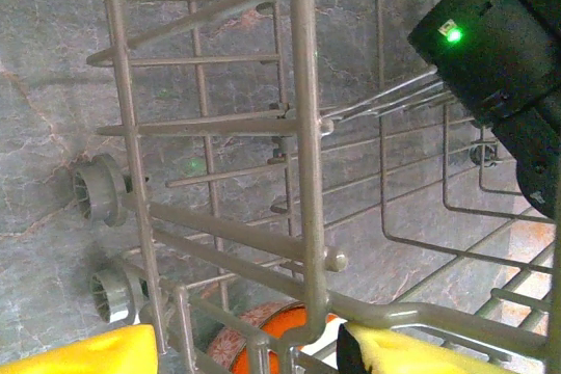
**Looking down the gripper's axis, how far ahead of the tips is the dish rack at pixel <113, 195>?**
9.0 centimetres

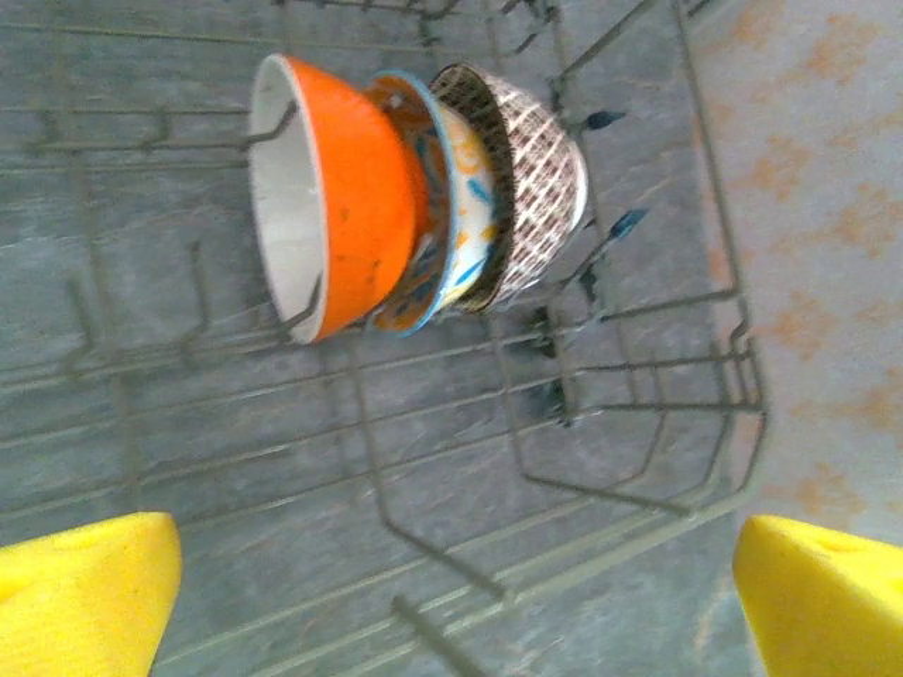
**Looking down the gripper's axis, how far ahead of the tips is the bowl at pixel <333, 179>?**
12.3 centimetres

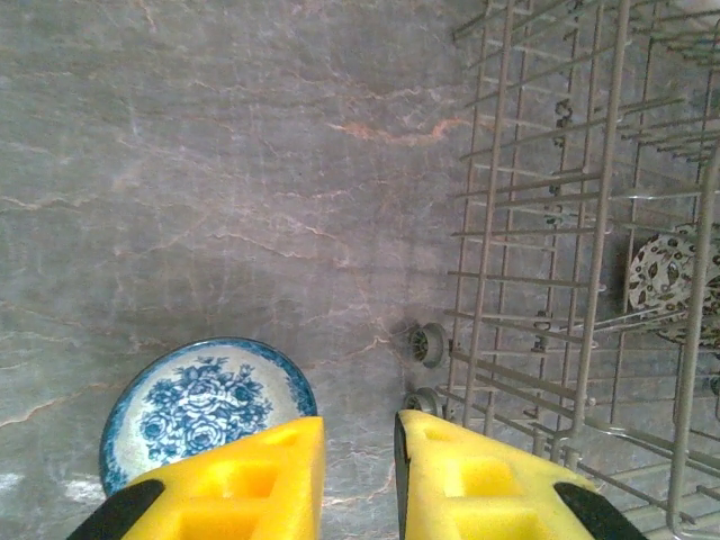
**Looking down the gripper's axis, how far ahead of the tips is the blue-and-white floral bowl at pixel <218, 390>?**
15.5 centimetres

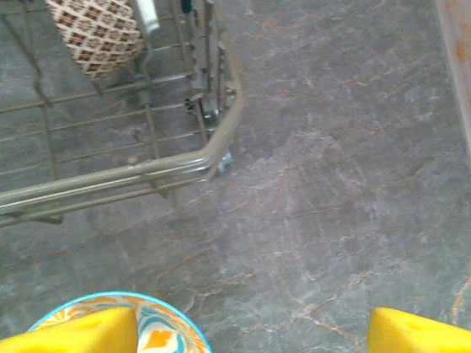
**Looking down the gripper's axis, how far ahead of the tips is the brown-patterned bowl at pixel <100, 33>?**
18.2 centimetres

